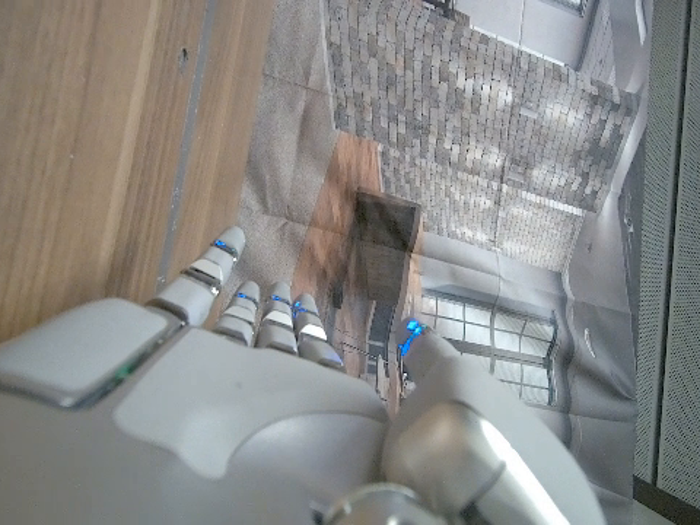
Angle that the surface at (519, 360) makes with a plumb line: 3°
